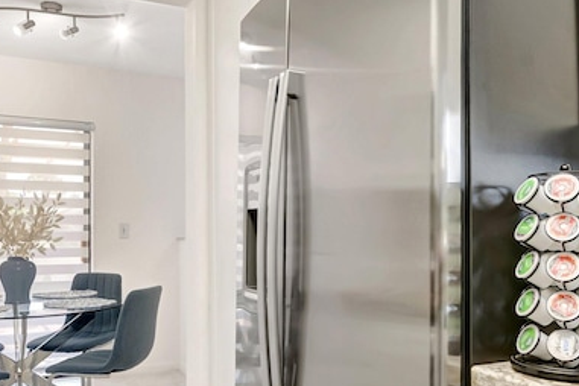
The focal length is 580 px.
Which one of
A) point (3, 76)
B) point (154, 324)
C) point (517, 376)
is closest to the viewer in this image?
point (517, 376)

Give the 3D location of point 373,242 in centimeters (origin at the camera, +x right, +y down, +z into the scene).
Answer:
(17, 10, 117)

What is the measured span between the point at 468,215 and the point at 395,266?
17 centimetres

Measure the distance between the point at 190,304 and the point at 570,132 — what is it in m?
1.60

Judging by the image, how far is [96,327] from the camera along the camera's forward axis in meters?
3.94

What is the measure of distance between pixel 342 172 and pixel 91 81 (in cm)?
411

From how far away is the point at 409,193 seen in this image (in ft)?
3.56

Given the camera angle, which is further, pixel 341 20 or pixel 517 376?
pixel 341 20

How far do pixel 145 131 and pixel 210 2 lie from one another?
2.84 metres

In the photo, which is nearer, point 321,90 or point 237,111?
point 321,90

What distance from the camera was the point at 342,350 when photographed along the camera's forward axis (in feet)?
4.04

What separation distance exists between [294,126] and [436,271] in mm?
569

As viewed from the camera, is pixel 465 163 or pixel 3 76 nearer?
pixel 465 163

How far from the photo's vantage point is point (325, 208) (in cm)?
131

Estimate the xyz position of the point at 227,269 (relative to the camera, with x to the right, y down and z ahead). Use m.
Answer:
(-0.23, 0.28, 2.09)

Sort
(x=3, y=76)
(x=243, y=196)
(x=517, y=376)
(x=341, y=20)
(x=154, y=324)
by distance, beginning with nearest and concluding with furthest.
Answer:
(x=517, y=376) → (x=341, y=20) → (x=243, y=196) → (x=154, y=324) → (x=3, y=76)

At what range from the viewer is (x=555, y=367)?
983 mm

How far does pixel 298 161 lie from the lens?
1403 mm

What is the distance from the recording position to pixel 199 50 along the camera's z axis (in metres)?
2.39

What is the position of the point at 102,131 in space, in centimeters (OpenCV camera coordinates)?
(-157, -51, 490)

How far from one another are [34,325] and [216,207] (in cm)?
311

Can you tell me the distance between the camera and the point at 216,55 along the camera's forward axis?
91.3 inches

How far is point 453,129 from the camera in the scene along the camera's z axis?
105 centimetres
